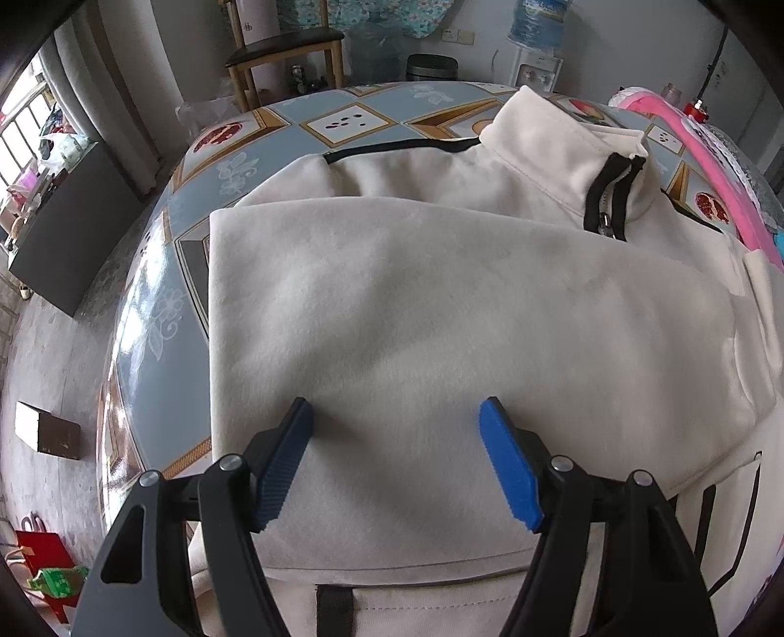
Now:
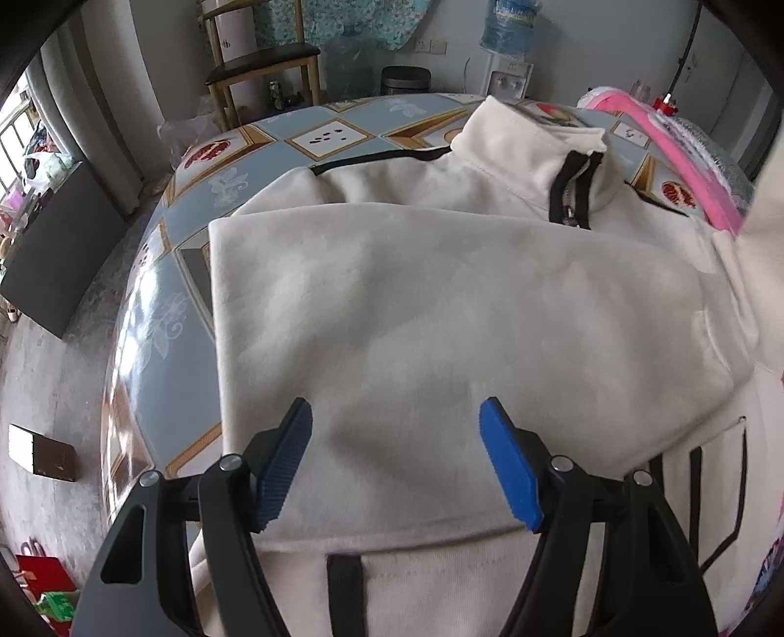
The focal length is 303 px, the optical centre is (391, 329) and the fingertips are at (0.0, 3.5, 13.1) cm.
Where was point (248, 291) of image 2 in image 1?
[246, 293]
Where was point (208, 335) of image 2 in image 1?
[204, 339]
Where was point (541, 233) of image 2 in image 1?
[574, 242]
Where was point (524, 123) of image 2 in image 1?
[561, 117]
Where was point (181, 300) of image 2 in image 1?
[178, 297]
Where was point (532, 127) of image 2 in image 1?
[570, 122]
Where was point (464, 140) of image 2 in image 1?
[495, 132]
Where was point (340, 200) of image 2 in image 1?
[355, 193]
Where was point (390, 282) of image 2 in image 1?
[406, 289]
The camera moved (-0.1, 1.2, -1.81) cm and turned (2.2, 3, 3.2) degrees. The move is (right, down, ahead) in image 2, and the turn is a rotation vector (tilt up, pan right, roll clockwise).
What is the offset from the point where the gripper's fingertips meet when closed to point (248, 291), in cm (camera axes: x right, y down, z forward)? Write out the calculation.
Match in image 1: (246, 293)
Lens distortion: small
Without the rotation = (246, 293) rotated by (-2.2, -3, -3.2) degrees = (225, 313)
Parallax in x = 225 - 248 = -23 px
Pixels from centre = 225 - 391 = -166 px
Depth = (focal length * move right - pixels from centre * move ahead) / parallax = (303 * (-0.1) - (-166) * (-1.81)) / (-23) = (-30.3 - 300.46) / (-23) = -330.76 / (-23) = 14.4 cm
Right of the camera ≈ -7.5 cm
Down from the camera ≈ -1.9 cm
Offset = (right, down, depth) - fingertips = (-7.5, -1.9, 14.4) - (0.0, 3.5, 13.1) = (-7.5, -5.4, 1.3) cm
If I closed now, would that point be between the fingertips? no
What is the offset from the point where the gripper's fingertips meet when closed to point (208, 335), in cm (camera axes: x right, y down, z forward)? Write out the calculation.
Match in image 1: (204, 339)
Lens distortion: noticeable, but triangulation still works here
Without the rotation = (204, 339) rotated by (-2.2, -3, -3.2) degrees = (182, 362)
Parallax in y = 362 - 335 = 27 px
Pixels from centre = 362 - 329 = 33 px
Depth = (focal length * move down - pixels from centre * move ahead) / parallax = (303 * 1.2 - 33 * (-1.81)) / 27 = (363.6 - (-59.73)) / 27 = 423.33 / 27 = 15.7 cm
Right of the camera ≈ -10.9 cm
Down from the camera ≈ 0.4 cm
Offset = (right, down, depth) - fingertips = (-10.9, 0.4, 15.7) - (0.0, 3.5, 13.1) = (-10.9, -3.1, 2.6) cm
If I closed now, would that point be between the fingertips? no
